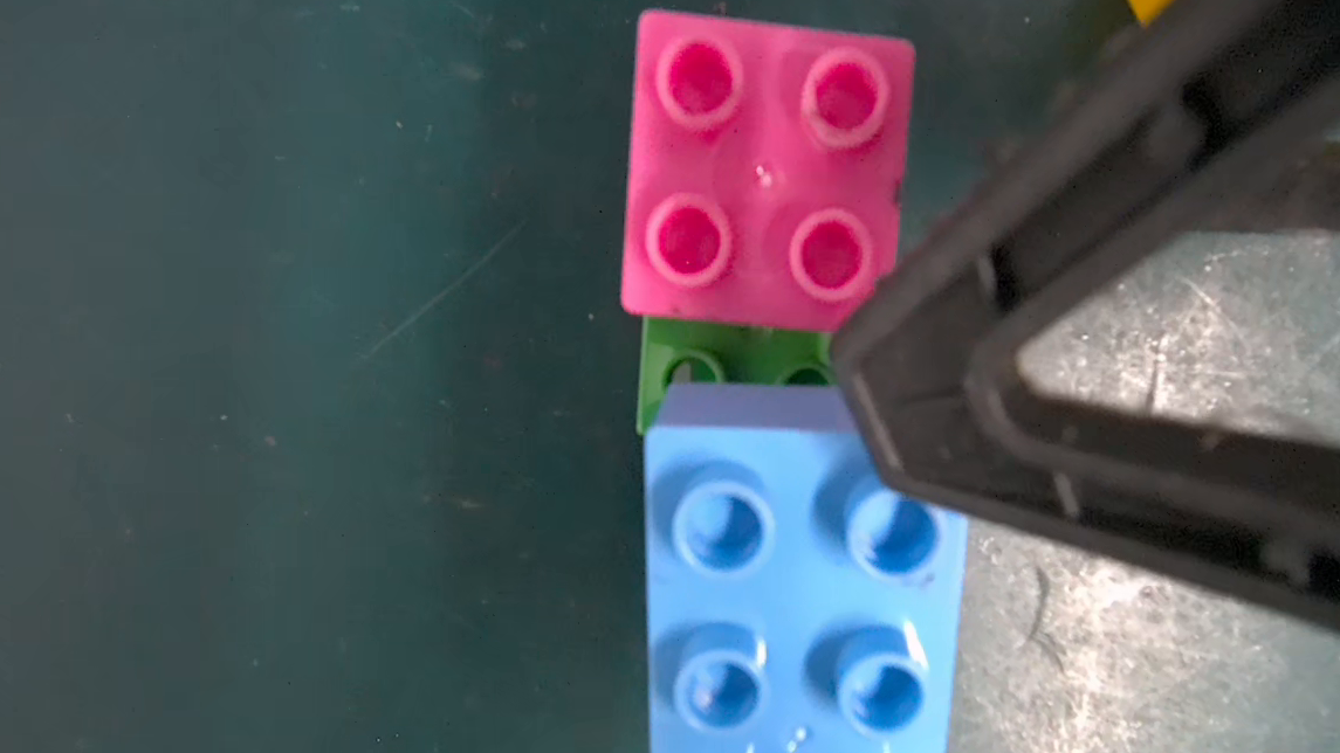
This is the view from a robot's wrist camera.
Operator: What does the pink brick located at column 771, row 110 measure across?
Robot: 0.029 m
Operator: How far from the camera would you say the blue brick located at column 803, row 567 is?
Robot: 0.080 m
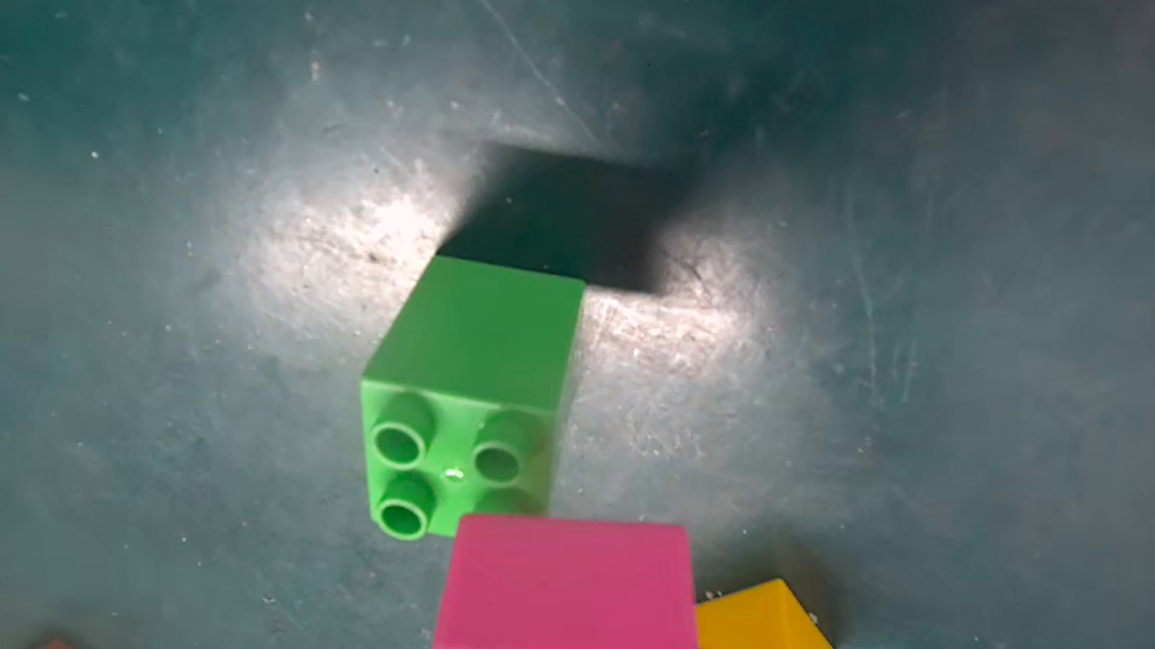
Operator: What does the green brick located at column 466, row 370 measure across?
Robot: 0.032 m
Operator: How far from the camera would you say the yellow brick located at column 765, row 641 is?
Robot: 0.164 m
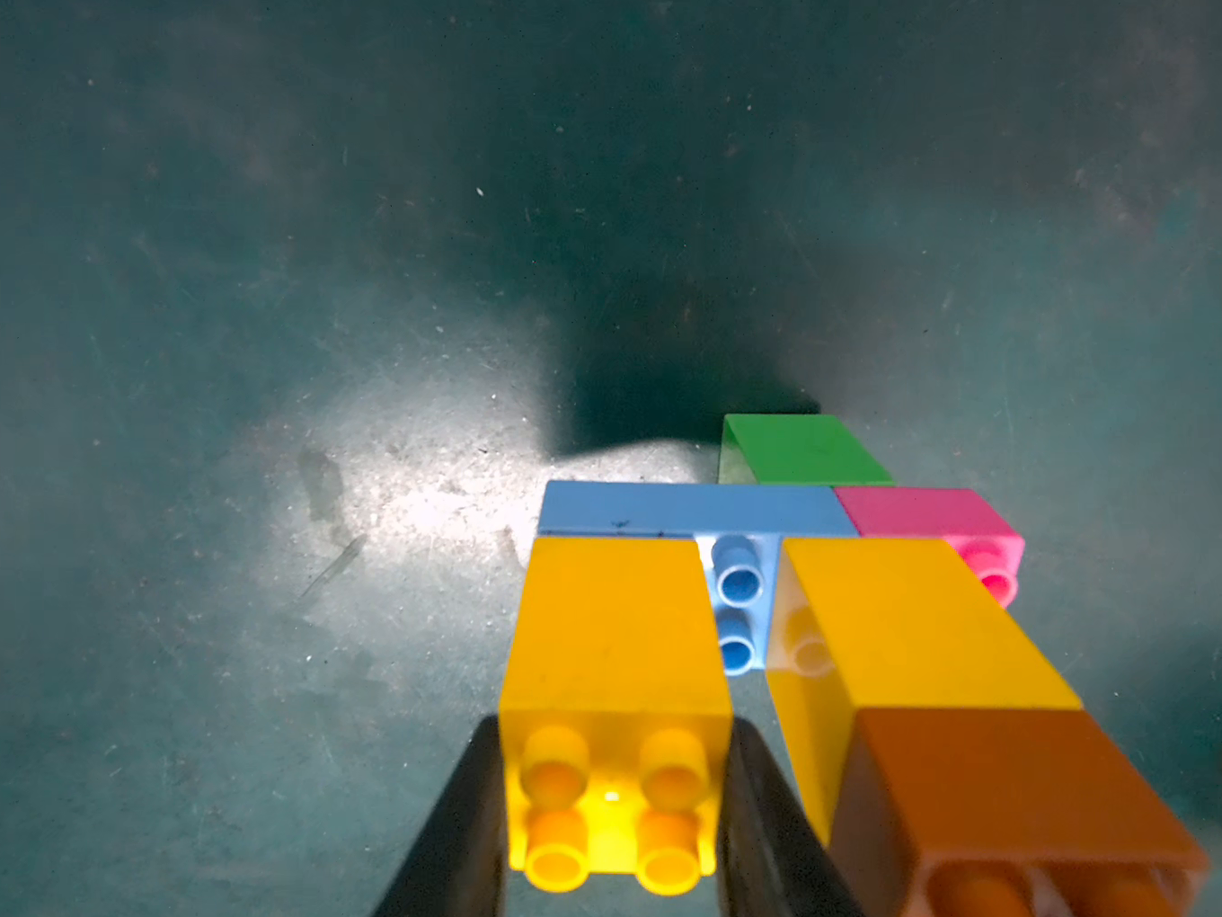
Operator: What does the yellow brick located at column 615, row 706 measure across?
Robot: 0.031 m
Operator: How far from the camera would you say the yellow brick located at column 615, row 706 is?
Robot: 0.080 m
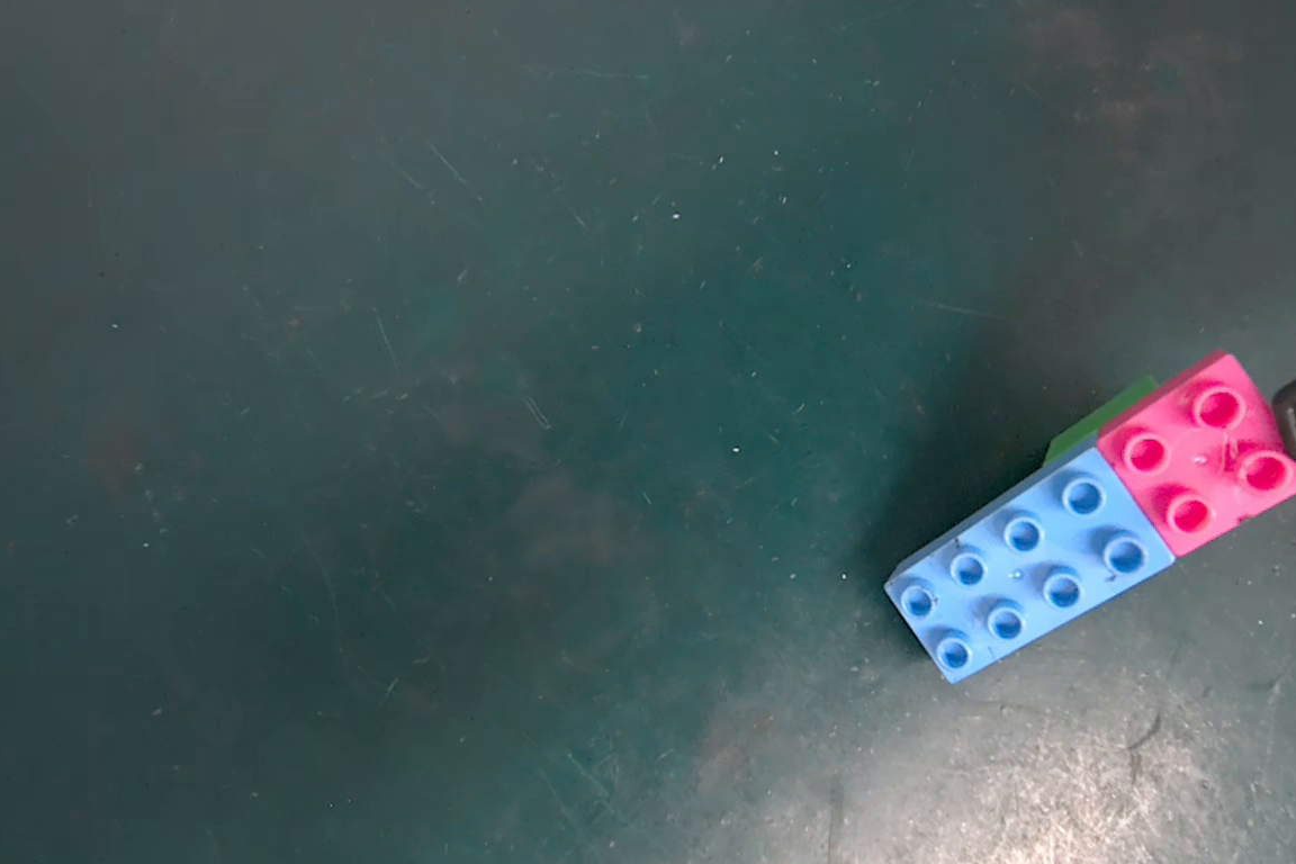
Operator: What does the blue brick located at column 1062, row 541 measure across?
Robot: 0.032 m
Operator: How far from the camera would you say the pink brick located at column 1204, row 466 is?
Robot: 0.162 m
